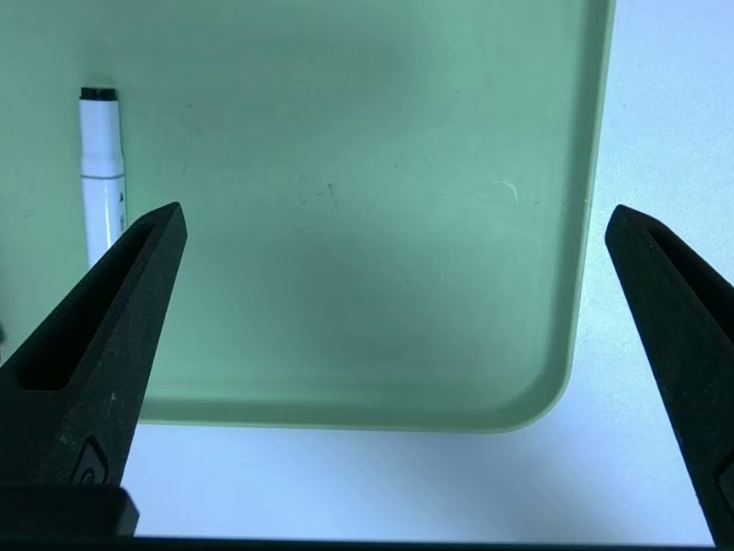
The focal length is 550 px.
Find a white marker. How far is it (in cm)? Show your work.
Pixel: (101, 153)
Edges: (82, 178), (124, 176)
Apparent span = sqrt((124 - 82)**2 + (178 - 176)**2) = 42 px
Real span ~ 1.7 cm
Distance from the camera = focal length * real span / apparent span = 550 * 1.7 / 42 = 22.3 cm
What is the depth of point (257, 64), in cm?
23.0
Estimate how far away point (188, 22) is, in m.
0.227
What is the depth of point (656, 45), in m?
0.222
